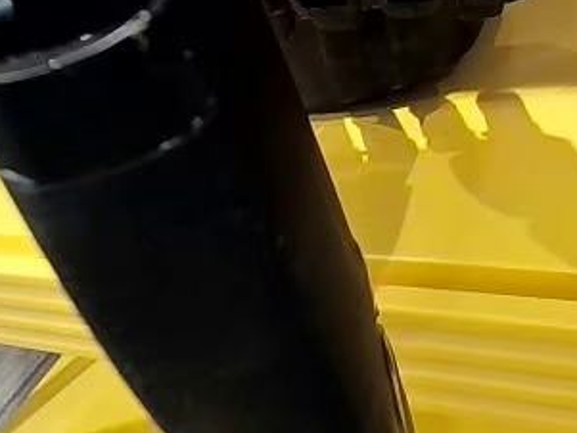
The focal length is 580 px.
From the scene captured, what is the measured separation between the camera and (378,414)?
0.075 metres

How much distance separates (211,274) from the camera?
0.198 feet

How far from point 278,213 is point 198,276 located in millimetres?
10

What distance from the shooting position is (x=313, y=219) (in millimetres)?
64

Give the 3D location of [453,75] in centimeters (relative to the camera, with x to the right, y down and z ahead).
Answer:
(5.7, -5.0, 19.5)

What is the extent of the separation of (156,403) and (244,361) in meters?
0.013

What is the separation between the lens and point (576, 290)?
0.125 m

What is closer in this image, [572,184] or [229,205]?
[229,205]

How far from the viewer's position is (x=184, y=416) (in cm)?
7.0

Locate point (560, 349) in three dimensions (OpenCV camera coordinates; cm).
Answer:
(6.0, 2.9, 12.3)

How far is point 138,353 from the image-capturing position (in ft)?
0.216

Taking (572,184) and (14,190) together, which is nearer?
(14,190)

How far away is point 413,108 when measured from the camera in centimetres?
18.6

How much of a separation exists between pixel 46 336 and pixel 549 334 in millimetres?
144

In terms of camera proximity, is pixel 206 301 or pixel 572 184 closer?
pixel 206 301

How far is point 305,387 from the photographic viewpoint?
6.8cm

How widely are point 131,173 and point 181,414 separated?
0.031 meters

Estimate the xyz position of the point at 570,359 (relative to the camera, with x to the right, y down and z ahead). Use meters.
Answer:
(0.062, 0.031, 0.122)

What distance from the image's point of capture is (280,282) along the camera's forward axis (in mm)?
62
